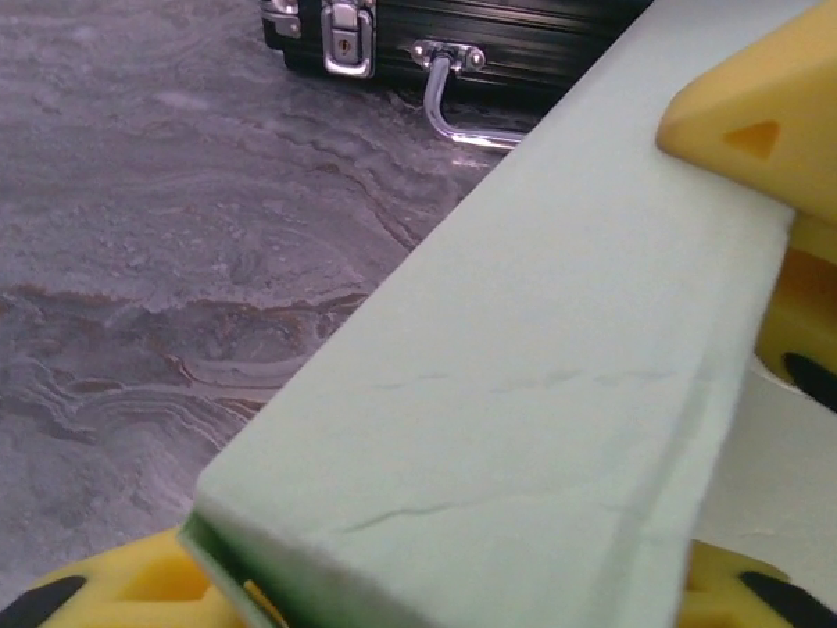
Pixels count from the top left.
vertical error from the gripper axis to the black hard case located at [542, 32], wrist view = 8 centimeters up
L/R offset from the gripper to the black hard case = 6 centimeters to the right
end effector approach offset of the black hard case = 20 centimeters
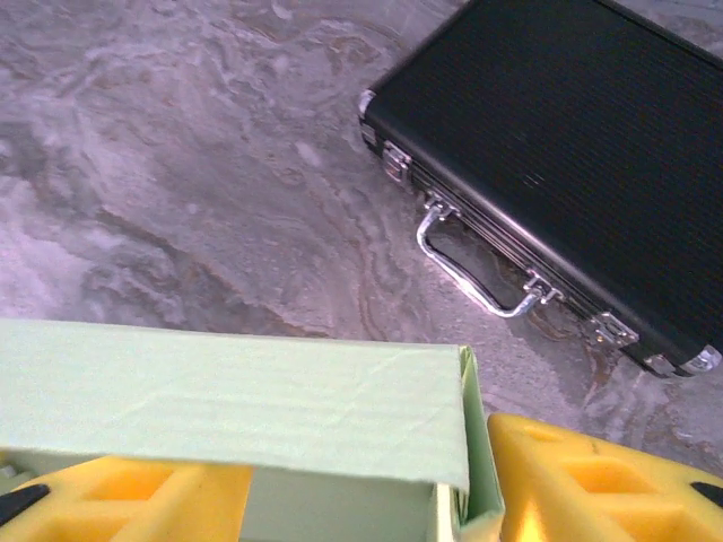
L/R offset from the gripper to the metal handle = 6 centimeters to the right
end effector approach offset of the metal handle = 26 centimeters
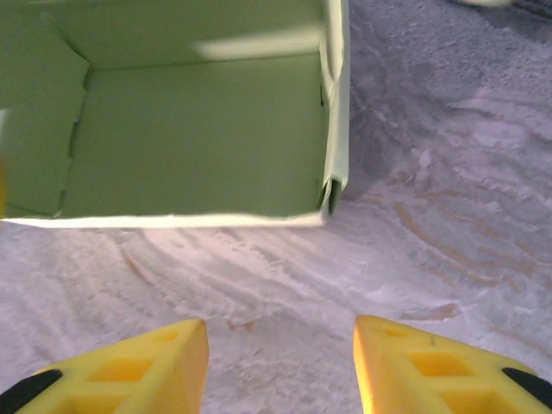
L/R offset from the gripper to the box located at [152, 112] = 7 centimeters to the left
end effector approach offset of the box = 12 centimeters
